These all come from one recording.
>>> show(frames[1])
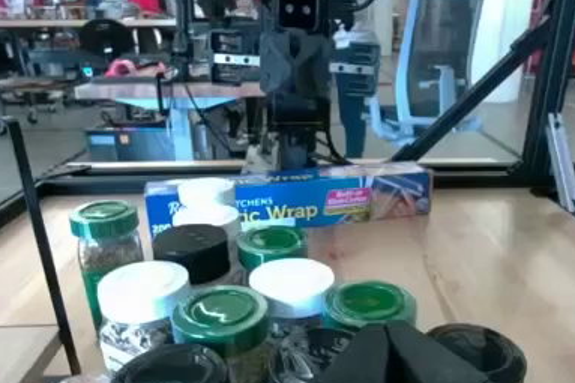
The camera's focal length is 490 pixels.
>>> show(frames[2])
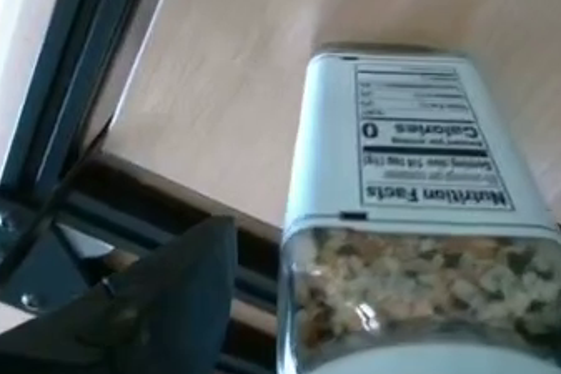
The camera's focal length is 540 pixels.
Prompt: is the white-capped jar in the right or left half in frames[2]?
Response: Right.

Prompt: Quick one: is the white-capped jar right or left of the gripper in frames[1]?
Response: Left.

